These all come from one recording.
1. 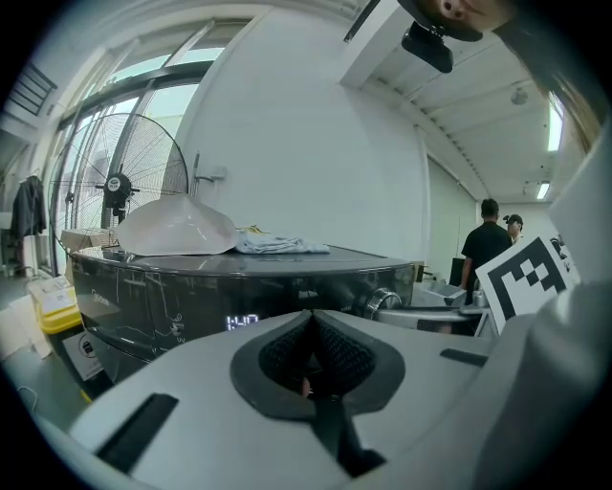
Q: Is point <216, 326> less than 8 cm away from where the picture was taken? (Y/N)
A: N
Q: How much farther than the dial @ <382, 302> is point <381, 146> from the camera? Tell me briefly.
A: Depth difference is 95.1 cm.
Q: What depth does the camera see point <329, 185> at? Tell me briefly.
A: 96.6 cm, roughly.
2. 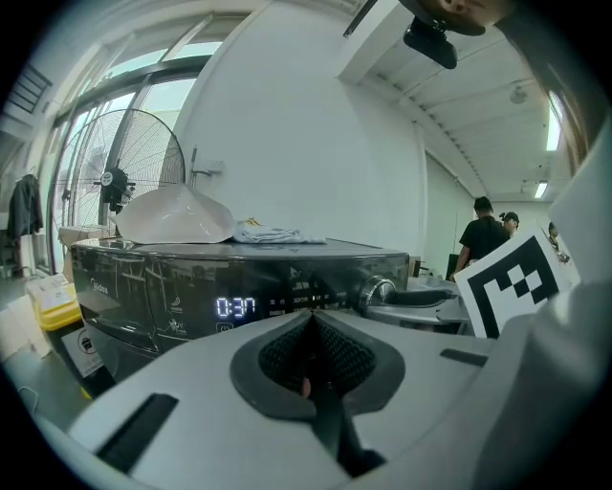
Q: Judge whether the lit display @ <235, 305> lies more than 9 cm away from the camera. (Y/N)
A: Y
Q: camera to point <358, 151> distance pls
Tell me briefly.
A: It's roughly 102.9 cm from the lens.
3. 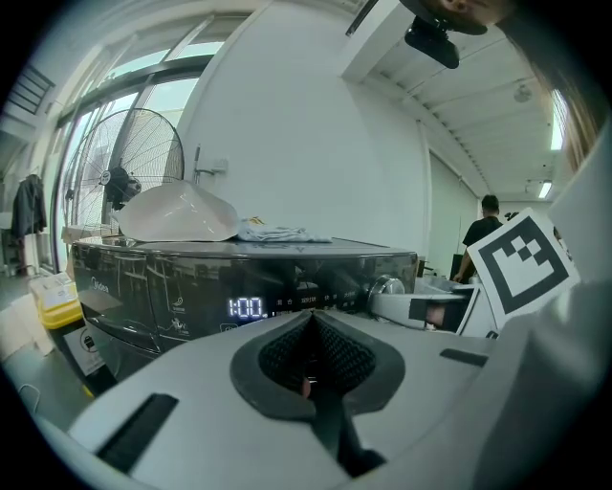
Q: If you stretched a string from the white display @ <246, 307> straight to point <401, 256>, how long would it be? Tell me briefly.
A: Around 22.0 cm, point to point.
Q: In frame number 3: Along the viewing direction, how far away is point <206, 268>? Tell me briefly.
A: 11.2 cm, roughly.
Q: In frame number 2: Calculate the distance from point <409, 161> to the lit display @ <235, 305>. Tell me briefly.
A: Approximately 195.8 cm.
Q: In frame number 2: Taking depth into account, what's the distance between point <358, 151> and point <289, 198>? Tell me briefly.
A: Roughly 71.6 cm in a straight line.
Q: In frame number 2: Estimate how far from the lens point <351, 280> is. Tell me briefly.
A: 17.4 cm or so.
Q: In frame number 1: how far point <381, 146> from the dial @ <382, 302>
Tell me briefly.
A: ~147.9 cm
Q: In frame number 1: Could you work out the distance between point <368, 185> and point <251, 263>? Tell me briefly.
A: About 119.0 cm.
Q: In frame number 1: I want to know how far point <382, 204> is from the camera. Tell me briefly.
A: Estimated at 115.6 cm.
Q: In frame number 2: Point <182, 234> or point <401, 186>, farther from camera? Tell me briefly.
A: Point <401, 186> is further away.
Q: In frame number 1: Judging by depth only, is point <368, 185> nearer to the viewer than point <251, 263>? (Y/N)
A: N
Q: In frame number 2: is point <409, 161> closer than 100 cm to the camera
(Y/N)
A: N
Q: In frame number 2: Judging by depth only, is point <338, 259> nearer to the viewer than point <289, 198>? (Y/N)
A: Y
